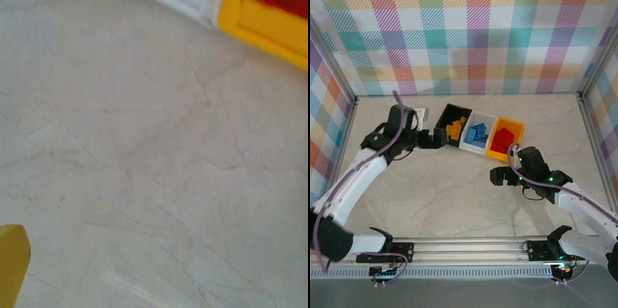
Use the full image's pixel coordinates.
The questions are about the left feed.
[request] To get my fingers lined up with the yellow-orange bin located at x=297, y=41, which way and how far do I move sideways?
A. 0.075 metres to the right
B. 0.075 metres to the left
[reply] A
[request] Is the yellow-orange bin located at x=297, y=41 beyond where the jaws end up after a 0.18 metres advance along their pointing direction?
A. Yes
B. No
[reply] B
